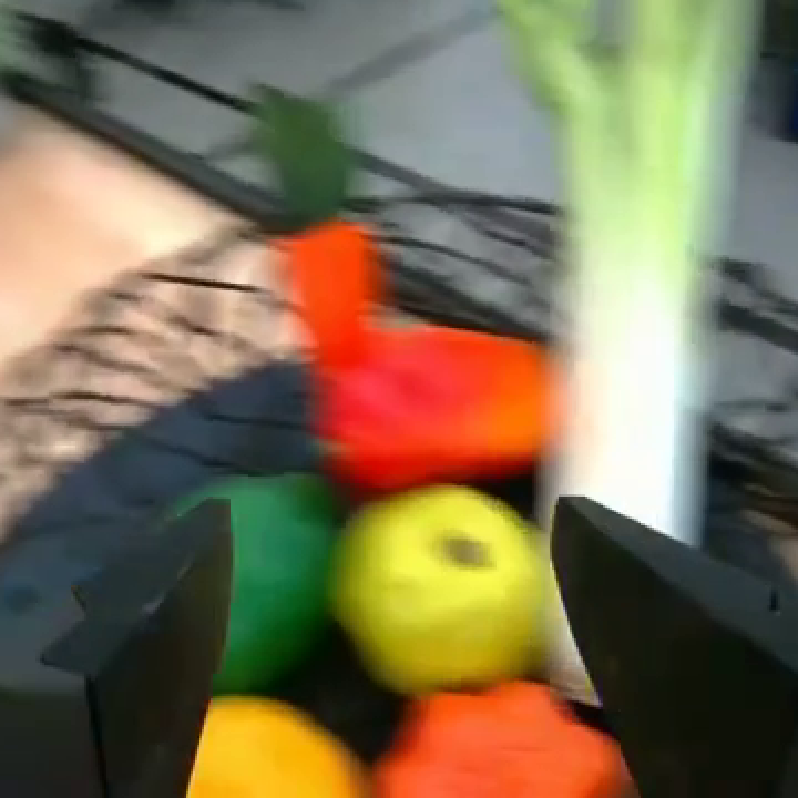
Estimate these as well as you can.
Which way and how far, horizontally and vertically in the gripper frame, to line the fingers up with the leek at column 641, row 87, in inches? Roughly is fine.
Right 4 inches / up 3 inches.

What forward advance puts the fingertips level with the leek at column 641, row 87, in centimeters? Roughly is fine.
17 centimeters.

